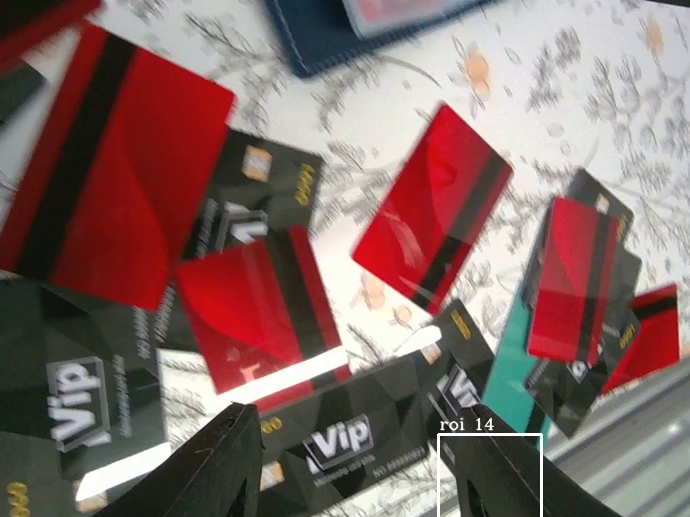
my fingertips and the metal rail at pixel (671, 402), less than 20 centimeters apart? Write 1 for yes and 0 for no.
0
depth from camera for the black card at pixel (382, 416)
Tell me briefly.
Close to 21.1 centimeters.
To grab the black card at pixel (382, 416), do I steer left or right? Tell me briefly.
For the black card at pixel (382, 416), it's right.
